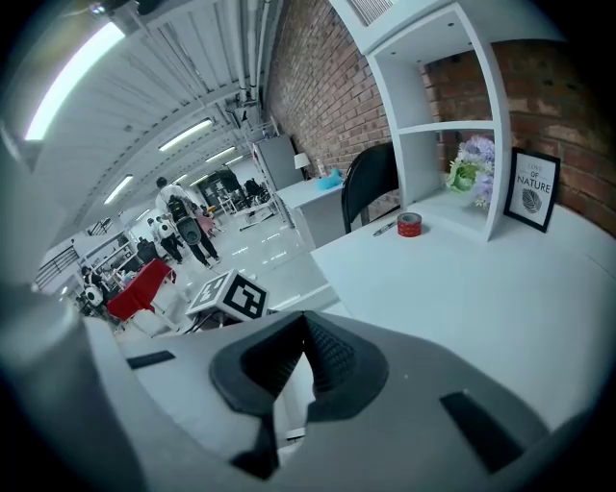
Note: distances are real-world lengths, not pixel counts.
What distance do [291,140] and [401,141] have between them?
2293mm

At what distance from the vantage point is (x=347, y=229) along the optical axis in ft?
1.559

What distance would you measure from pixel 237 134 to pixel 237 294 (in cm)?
510.1

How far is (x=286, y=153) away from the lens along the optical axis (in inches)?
78.99

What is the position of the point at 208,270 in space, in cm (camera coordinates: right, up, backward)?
(-182.2, -53.3, -234.7)

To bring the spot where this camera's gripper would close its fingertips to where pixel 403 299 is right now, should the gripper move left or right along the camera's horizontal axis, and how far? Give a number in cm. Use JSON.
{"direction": "right", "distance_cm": 17.5}

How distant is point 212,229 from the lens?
3.813 m

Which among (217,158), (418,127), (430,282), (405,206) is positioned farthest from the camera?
(217,158)

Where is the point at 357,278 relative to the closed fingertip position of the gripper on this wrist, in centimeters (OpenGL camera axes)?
(11.4, -2.5, -18.7)

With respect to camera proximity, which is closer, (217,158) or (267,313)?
(267,313)

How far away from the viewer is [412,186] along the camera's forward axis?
1.323ft

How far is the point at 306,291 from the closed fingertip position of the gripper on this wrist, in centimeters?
124.1

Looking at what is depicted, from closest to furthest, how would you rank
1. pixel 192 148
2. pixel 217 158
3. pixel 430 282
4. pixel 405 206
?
pixel 430 282 < pixel 405 206 < pixel 192 148 < pixel 217 158

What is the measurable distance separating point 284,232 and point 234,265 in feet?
3.324

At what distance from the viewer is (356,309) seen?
9.33 inches

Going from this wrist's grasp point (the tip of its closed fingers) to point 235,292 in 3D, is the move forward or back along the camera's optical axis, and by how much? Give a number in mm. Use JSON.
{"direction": "forward", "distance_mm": 50}

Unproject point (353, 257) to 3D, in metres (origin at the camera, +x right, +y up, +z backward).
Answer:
(0.116, -0.038, -0.350)

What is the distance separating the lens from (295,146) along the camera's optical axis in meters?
2.043

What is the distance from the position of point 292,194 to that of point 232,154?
153.44 inches

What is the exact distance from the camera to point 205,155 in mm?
3494

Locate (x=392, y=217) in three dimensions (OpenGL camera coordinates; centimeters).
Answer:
(27.2, 7.7, -42.4)

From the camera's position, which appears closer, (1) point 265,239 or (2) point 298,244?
(2) point 298,244

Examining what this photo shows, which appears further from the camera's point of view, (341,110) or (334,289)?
(341,110)

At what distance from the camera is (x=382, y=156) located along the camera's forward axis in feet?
1.265

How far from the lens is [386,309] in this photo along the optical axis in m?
0.215

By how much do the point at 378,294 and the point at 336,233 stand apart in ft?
3.036

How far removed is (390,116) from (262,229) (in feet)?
9.908
